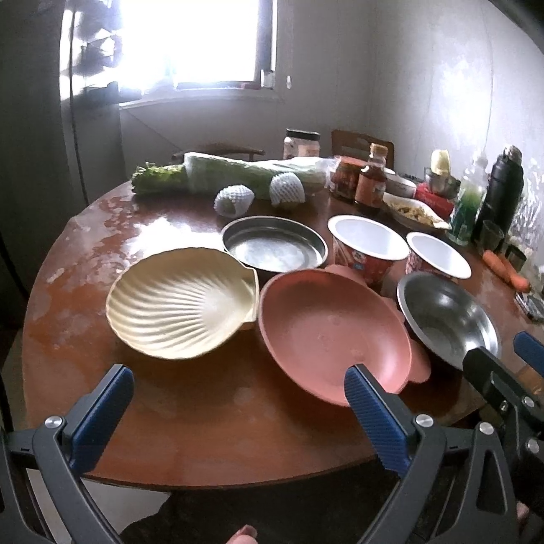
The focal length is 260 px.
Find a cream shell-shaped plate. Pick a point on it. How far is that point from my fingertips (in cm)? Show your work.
Where the fingertips would meet: pixel (240, 359), depth ~ 13.1 cm
Cream shell-shaped plate: pixel (182, 302), depth ~ 25.0 cm
Forward = object depth - fingertip depth = 25.0 - 13.1 = 11.9 cm
Right of the fingertips ~ -5.7 cm
Down from the fingertips ~ -2.5 cm
Total distance = sqrt(forward**2 + right**2 + down**2) = sqrt(11.9**2 + (-5.7)**2 + (-2.5)**2) = 13.4 cm
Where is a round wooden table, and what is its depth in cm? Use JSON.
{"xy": [201, 418], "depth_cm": 16.8}
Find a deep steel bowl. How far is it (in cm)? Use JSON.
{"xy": [448, 318], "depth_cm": 23.7}
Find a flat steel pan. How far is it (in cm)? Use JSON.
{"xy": [273, 247], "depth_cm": 34.7}
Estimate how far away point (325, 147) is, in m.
1.329
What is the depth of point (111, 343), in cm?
21.3
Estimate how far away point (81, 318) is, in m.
0.233
